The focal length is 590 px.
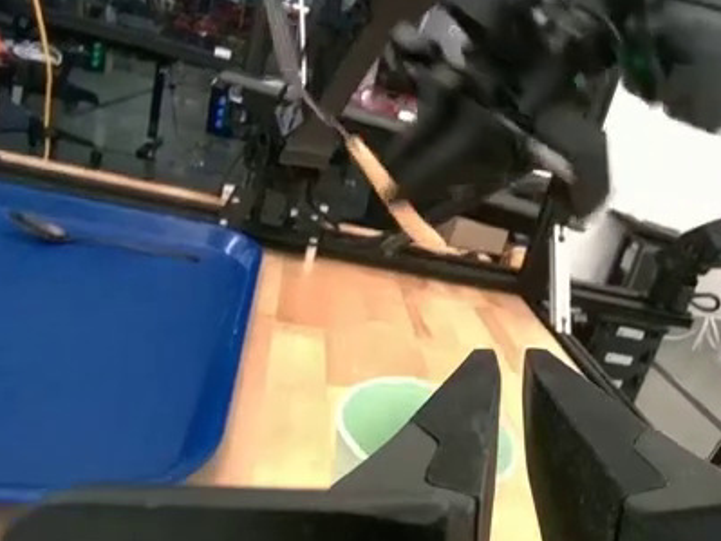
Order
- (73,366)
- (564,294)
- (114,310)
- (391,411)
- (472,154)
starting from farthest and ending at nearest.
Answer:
1. (564,294)
2. (114,310)
3. (73,366)
4. (472,154)
5. (391,411)

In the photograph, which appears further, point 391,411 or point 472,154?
point 472,154

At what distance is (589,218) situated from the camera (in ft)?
1.021

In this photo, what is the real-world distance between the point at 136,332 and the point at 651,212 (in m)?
3.410

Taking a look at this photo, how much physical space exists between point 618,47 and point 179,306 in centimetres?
43.1

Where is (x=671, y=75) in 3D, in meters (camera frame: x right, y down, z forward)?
(0.175, -0.110, 0.305)

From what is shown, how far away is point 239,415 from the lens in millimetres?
433

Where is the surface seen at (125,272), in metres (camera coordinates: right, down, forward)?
(-0.227, 0.002, 0.616)

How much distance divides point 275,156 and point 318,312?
21.0 cm

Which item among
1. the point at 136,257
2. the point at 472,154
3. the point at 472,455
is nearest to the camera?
the point at 472,455

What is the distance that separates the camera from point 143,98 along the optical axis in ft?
12.153

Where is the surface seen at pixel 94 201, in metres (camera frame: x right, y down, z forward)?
(-0.292, -0.077, 0.706)

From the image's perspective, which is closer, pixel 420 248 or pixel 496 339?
pixel 496 339

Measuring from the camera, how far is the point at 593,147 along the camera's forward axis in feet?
0.959

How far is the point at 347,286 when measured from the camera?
717mm

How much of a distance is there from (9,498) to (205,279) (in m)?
0.353

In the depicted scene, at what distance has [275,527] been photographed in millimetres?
36

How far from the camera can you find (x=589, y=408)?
74 millimetres

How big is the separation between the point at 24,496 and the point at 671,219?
11.771 feet

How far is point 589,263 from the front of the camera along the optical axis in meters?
3.634

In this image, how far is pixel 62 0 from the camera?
3.406 metres

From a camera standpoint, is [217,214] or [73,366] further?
[217,214]

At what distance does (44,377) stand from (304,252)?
15.49 inches
